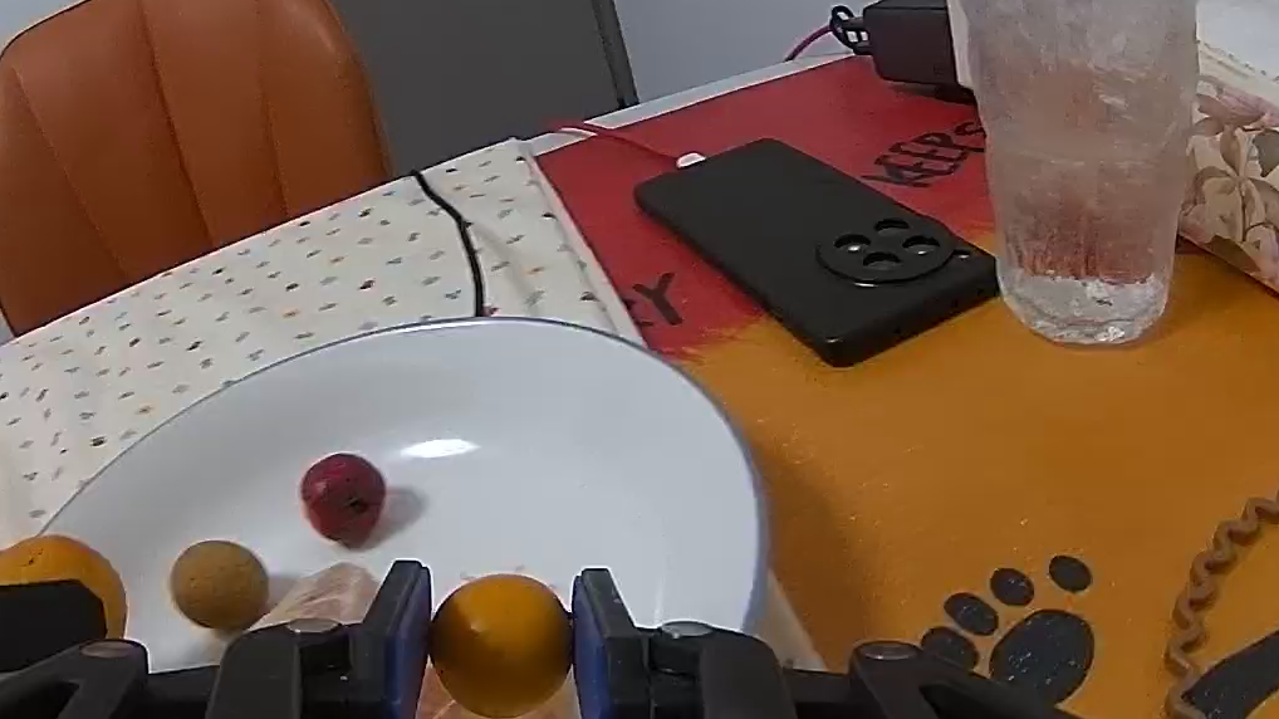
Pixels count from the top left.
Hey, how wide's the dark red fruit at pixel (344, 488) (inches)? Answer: Looks like 1.0in.
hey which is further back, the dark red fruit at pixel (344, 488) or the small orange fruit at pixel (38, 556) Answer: The dark red fruit, it's more distant.
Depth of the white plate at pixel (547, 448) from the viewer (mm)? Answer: It's roughly 261mm from the lens.
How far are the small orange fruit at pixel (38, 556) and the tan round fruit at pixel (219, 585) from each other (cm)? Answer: My estimate is 5.2cm.
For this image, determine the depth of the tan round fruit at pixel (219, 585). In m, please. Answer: I'd estimate 0.242m.
